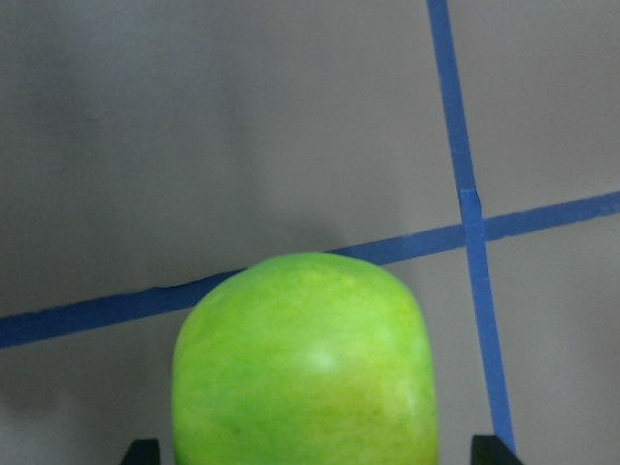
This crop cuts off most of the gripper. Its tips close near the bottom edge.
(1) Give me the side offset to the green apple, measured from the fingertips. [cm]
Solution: Left 0.5 centimeters.
